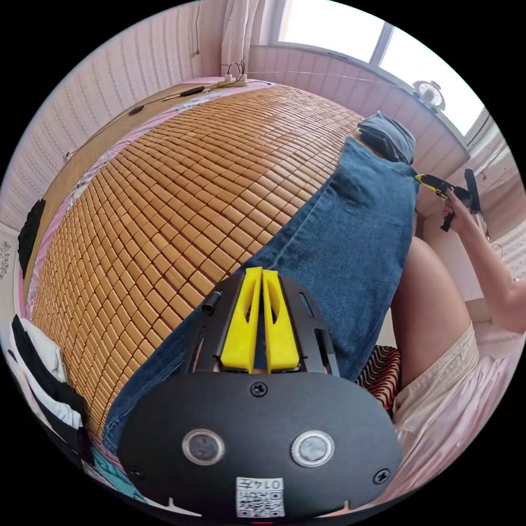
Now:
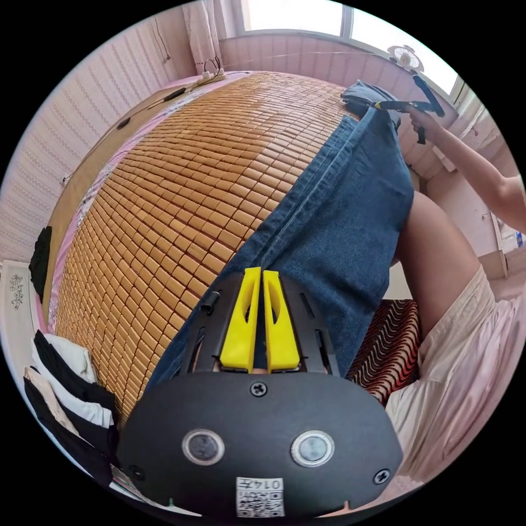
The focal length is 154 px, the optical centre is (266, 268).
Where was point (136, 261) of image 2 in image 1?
[112, 270]
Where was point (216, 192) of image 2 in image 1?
[207, 212]
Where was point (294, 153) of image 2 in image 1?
[300, 181]
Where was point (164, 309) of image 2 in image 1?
[135, 332]
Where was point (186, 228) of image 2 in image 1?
[168, 247]
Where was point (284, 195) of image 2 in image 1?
[281, 226]
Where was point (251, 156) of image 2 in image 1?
[253, 176]
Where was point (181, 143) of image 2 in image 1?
[182, 146]
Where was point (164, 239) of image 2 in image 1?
[143, 254]
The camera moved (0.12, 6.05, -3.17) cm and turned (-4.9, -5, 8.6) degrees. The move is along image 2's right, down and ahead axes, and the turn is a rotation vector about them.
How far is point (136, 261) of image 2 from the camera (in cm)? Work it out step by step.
In image 1: (112, 270)
Lens distortion: too large to triangulate
Depth by eye ~ 34.7 cm
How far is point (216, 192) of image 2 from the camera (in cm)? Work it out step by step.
In image 1: (207, 212)
Lens distortion: too large to triangulate
Depth by eye ~ 37.7 cm
